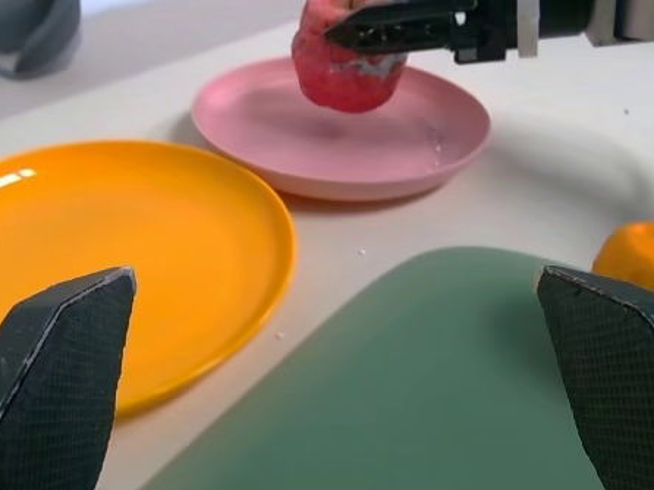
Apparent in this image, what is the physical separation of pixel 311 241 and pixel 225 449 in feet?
0.413

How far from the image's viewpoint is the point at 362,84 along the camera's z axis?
341mm

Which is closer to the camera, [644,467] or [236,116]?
[644,467]

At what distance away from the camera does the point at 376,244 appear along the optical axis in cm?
29.8

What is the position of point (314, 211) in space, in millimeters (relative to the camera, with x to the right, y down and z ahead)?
(-7, -18, 319)

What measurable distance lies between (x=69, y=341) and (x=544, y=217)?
294mm

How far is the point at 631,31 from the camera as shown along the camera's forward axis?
0.291 meters

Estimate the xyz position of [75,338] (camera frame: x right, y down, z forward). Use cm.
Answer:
(-3.3, 1.2, 7.4)

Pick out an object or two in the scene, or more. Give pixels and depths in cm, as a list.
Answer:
- pink plate [342,132]: 38.0 cm

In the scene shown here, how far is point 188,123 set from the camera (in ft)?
1.305

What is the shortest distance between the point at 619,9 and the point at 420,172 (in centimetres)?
12.7

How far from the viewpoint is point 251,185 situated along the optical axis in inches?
11.84

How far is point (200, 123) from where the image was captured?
35.5 centimetres

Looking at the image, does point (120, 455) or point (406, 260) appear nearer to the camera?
point (120, 455)

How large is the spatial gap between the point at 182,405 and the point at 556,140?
31.4 cm

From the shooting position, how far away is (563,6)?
0.292 m

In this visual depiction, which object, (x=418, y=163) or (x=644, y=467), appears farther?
(x=418, y=163)

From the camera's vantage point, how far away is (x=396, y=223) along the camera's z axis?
0.313 meters
